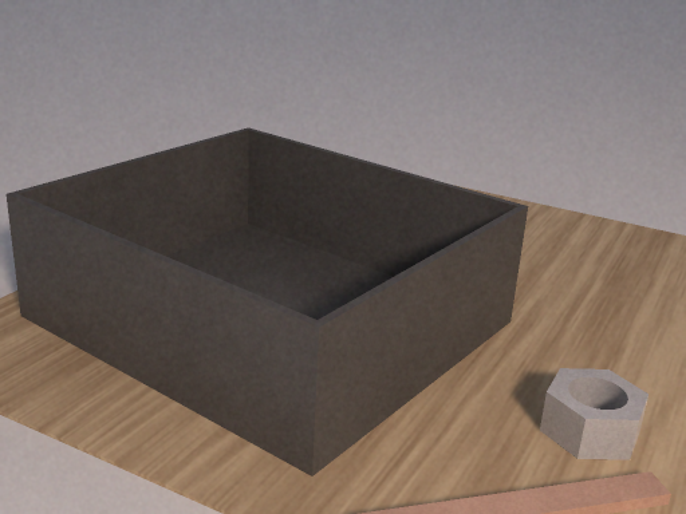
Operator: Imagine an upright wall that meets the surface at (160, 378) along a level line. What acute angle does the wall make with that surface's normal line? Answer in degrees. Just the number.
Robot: 90
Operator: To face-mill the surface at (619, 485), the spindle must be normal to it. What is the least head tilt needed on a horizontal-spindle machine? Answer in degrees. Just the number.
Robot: 90
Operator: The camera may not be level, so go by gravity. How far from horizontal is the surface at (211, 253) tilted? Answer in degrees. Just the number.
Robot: 0
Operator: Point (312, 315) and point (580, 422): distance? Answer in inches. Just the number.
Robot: 4
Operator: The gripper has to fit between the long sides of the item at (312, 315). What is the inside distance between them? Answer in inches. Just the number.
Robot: 4
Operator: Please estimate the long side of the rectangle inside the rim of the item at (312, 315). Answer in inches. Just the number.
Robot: 5
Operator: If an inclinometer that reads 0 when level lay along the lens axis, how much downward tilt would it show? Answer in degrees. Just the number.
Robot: 24
